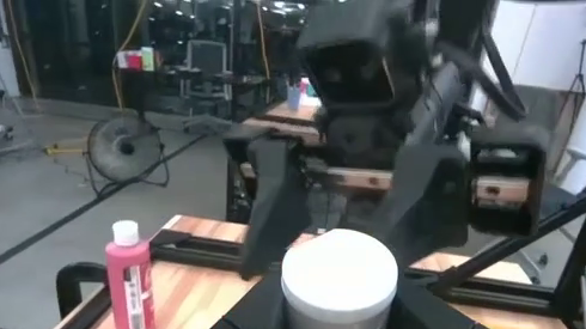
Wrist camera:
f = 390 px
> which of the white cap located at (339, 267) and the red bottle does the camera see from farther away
The red bottle.
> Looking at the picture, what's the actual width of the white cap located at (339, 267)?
Approximately 2.6 cm.
